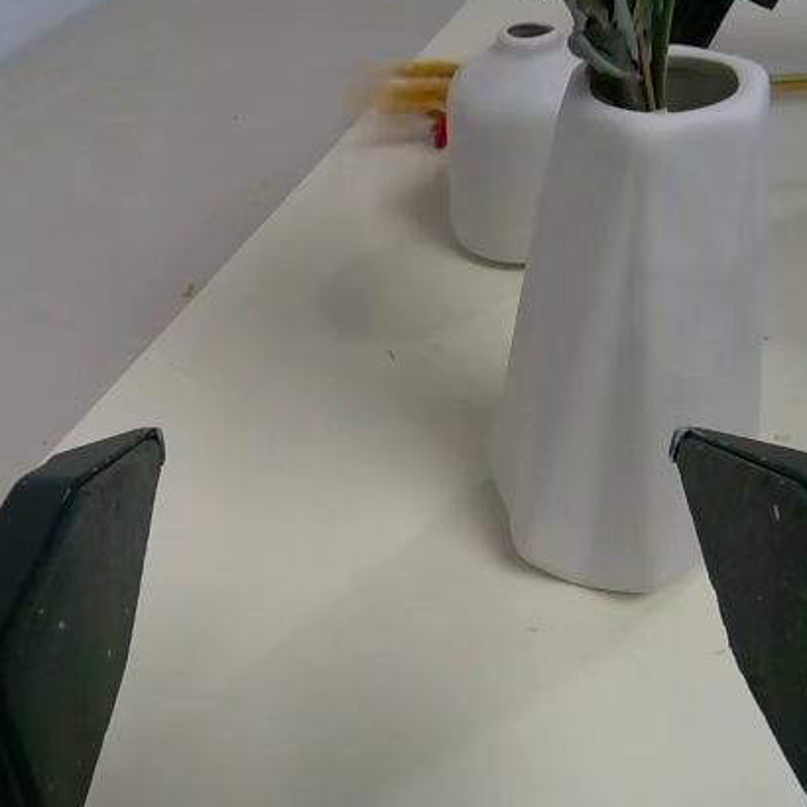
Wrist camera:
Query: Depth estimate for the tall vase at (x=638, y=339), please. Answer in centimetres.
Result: 17.1
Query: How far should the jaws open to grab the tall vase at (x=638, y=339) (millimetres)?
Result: 55
